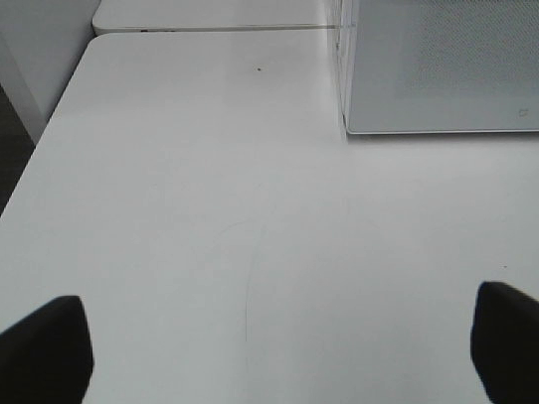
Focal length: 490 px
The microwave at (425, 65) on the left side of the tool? no
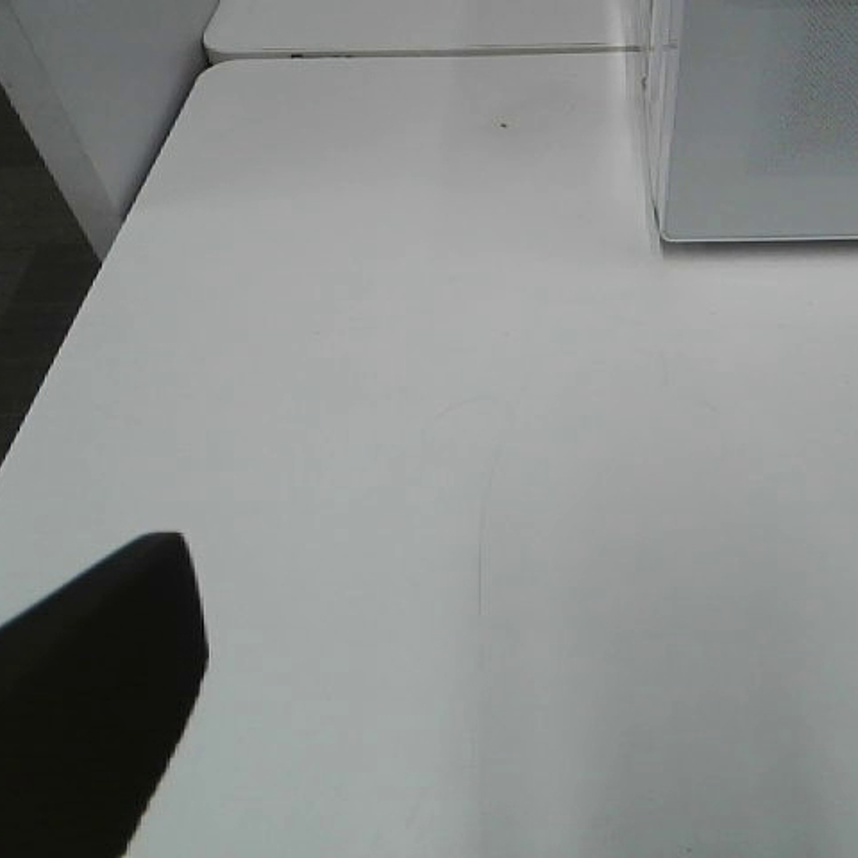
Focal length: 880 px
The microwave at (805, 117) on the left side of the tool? no
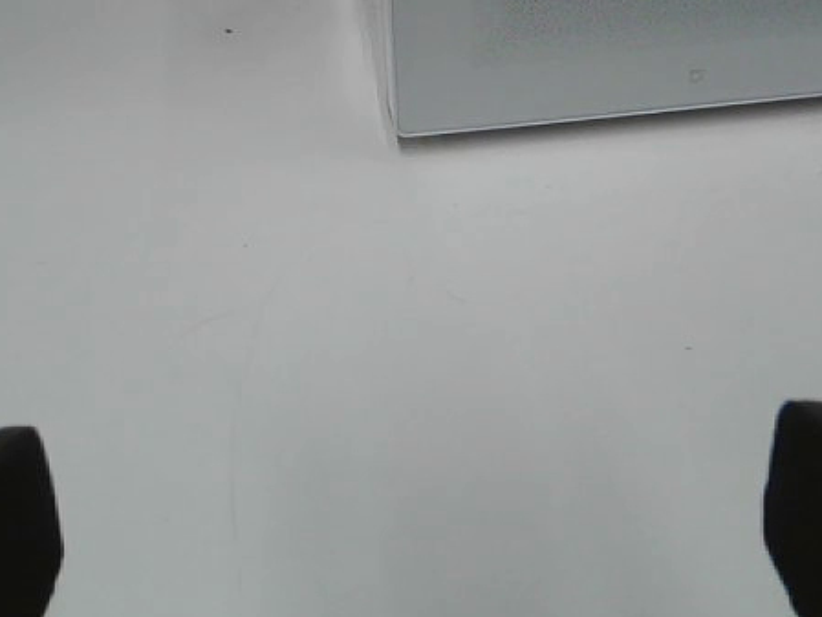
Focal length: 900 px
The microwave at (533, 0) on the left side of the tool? no
